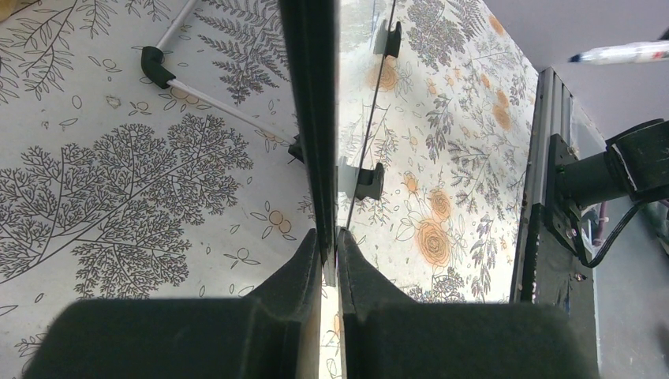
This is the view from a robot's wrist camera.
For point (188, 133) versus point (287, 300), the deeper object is point (188, 133).
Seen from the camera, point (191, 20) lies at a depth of 23 centimeters.
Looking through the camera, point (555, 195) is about 44 centimeters away.
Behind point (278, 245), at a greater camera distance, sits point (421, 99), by 15 centimeters.
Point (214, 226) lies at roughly 19 centimeters from the camera.
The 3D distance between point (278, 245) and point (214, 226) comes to 4 centimeters.
